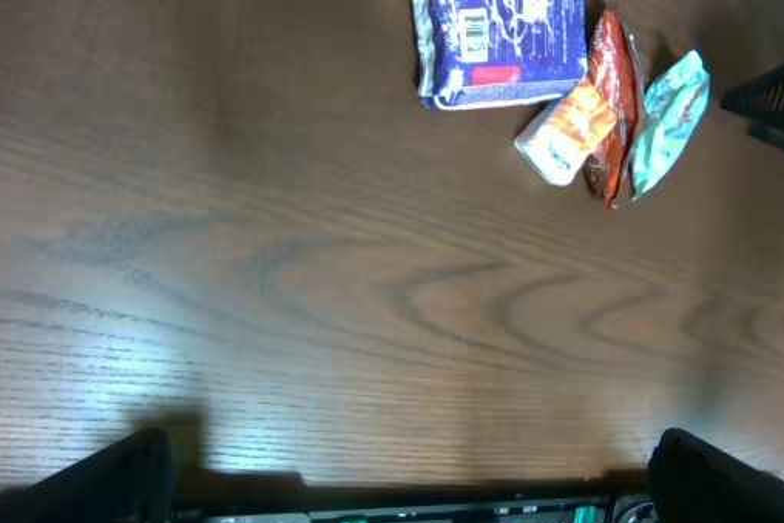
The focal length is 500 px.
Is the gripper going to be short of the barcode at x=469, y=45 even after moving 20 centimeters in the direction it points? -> yep
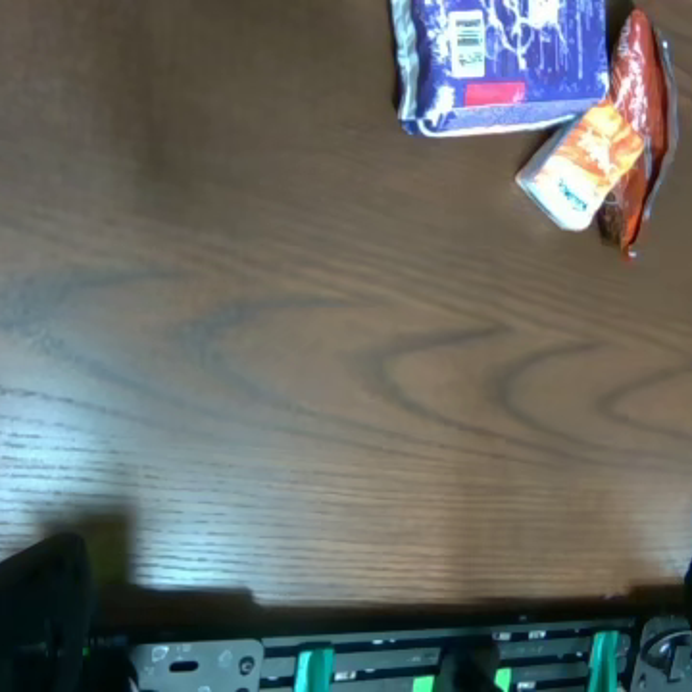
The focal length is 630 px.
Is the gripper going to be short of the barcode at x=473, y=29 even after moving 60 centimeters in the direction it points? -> nope
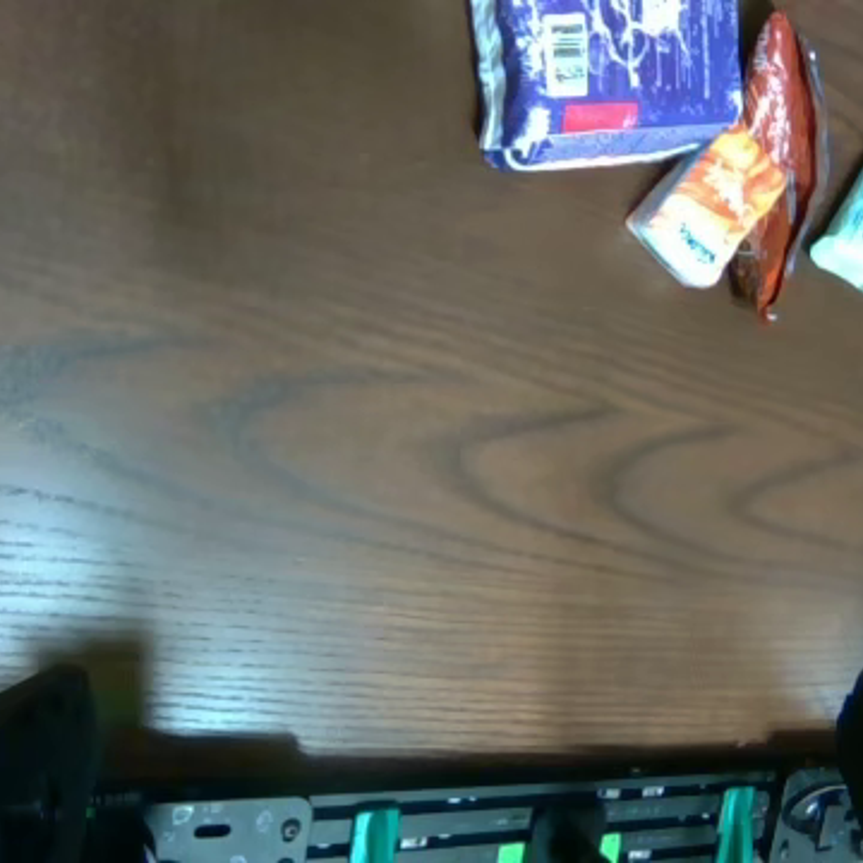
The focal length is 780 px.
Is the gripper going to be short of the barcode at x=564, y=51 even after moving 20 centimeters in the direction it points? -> yep
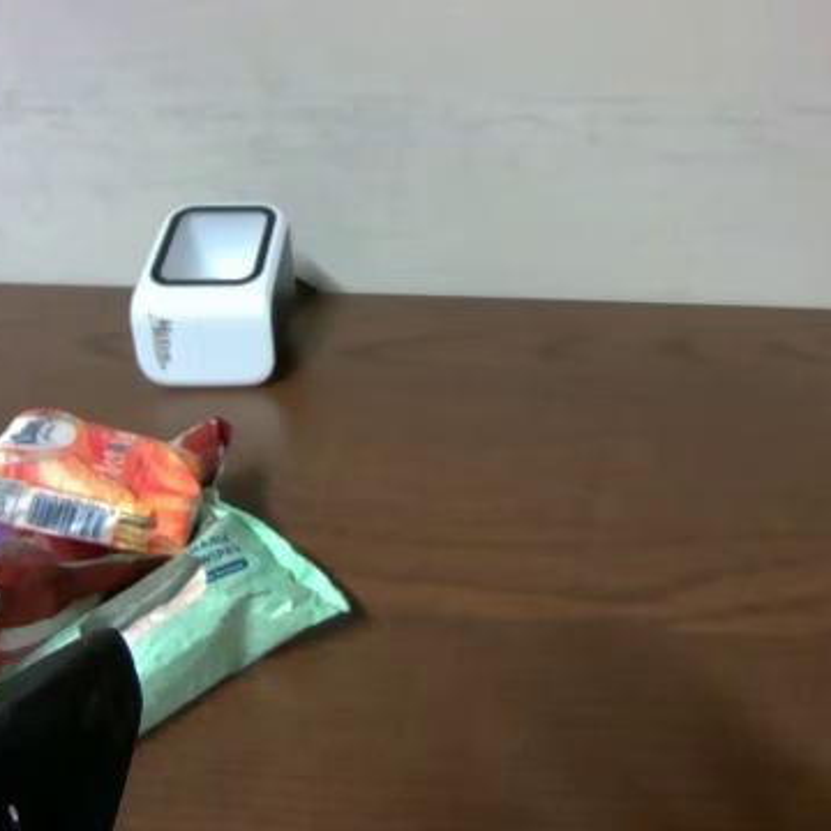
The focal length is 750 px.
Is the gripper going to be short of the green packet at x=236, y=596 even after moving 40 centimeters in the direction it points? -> nope
